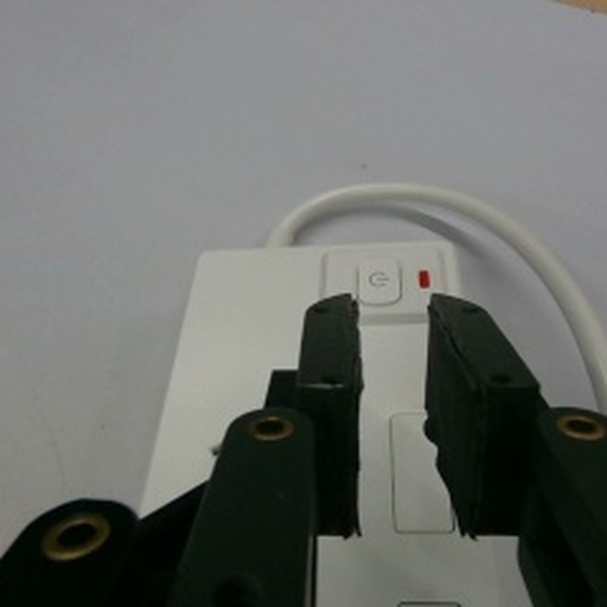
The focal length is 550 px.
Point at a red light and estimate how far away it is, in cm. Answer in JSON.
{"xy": [426, 276], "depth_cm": 16.6}
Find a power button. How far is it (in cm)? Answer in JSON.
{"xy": [378, 279], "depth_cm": 16.7}
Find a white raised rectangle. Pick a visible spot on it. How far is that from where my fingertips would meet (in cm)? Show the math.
Where the fingertips would meet: at (386, 335), depth: about 11.2 cm
White raised rectangle: at (421, 469), depth: about 13.3 cm
Forward = object depth - fingertip depth = 13.3 - 11.2 = 2.1 cm
Right of the fingertips: about 1.0 cm
Down from the fingertips: about 3.4 cm
Distance = sqrt(forward^2 + right^2 + down^2) = sqrt(2.1^2 + 1.0^2 + 3.4^2) = 4.1 cm
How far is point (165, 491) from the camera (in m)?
0.133
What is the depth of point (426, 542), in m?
0.123
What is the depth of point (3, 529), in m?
0.157
